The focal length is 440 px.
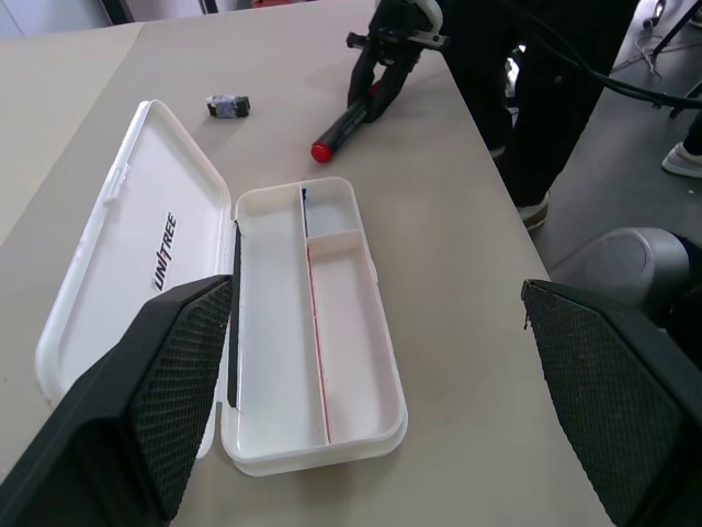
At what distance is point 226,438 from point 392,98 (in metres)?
0.324

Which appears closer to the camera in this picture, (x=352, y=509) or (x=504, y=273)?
(x=352, y=509)

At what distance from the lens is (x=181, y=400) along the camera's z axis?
2.79 inches

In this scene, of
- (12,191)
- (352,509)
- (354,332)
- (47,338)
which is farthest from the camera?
(12,191)

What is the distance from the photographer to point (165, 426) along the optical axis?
65 mm

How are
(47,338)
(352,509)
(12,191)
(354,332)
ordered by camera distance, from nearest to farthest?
(47,338)
(352,509)
(354,332)
(12,191)

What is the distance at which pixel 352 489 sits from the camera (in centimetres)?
18.7

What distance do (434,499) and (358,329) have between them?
0.299ft

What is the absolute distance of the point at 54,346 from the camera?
0.134 m

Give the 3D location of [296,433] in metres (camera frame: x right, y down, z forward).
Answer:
(-0.025, 0.078, 0.200)

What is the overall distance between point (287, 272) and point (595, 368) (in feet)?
0.711

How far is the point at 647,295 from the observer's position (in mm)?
364

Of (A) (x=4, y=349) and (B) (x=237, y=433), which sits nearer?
(B) (x=237, y=433)

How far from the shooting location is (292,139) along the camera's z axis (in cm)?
40.1

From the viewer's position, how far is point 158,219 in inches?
8.61

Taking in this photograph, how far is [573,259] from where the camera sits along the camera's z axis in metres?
0.451

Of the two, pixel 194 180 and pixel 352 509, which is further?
pixel 194 180

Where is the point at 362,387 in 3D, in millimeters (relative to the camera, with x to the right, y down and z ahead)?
(6, 60, 214)

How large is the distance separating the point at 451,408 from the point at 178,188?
0.191 metres

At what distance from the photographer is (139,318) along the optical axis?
72 millimetres

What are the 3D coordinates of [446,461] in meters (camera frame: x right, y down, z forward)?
(0.043, 0.086, 0.189)

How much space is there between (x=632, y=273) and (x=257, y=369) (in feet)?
1.098

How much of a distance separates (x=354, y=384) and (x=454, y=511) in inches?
2.77
